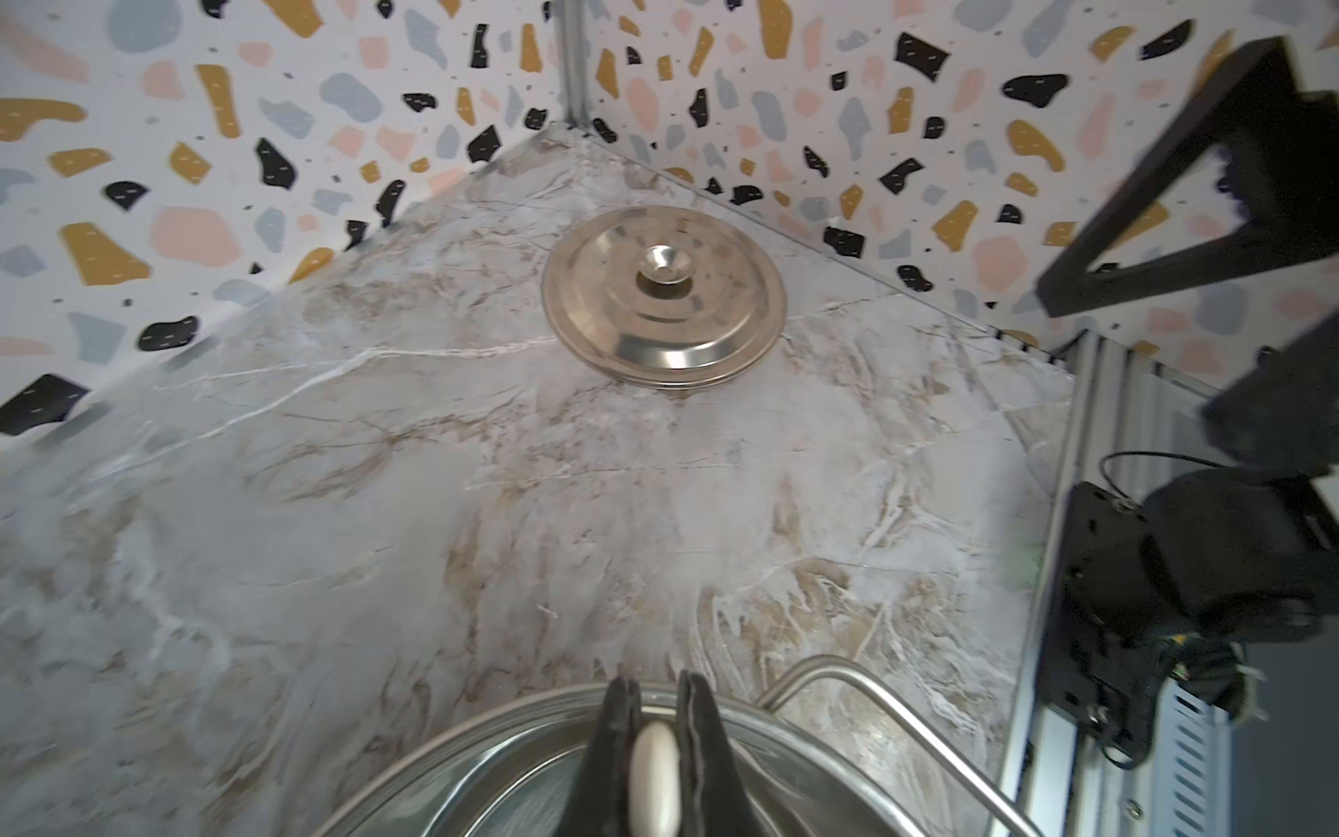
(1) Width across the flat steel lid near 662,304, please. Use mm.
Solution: Probably around 262 millimetres.
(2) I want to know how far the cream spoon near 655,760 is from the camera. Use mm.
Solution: Around 77 millimetres.
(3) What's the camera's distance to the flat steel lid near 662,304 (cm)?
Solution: The flat steel lid near 662,304 sits about 47.6 centimetres away.
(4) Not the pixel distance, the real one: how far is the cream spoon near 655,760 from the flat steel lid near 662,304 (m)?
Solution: It's about 0.435 metres.
